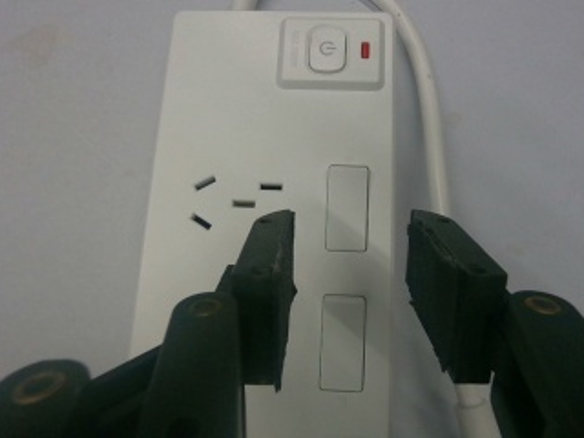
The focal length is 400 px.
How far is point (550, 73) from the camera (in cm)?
16.5
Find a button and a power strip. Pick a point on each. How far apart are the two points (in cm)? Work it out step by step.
Button: pixel (327, 37), depth ≈ 14.5 cm
Power strip: pixel (276, 141), depth ≈ 14.0 cm
Difference in the image plane ≈ 4.3 cm
Depth difference = 14.5 - 14.0 = 0.5 cm
Total distance = √(difference in the image plane² + depth difference²) = √(4.3² + 0.5²) = 4.3 cm
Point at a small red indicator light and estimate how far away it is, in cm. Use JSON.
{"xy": [364, 44], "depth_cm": 14.3}
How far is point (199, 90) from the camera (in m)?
0.146
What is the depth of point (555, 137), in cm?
16.0
